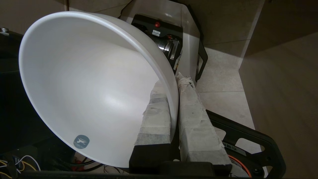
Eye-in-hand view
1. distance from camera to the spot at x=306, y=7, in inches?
It's 15.1 in away.
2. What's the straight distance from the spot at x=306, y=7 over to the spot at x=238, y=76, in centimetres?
Looks like 61.8 cm.
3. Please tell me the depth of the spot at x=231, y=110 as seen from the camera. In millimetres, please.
That's 1166 mm.
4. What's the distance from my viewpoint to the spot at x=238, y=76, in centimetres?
It's about 97.8 cm away.
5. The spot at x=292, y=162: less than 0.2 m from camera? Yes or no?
No.
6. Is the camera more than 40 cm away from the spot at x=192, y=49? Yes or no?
Yes.
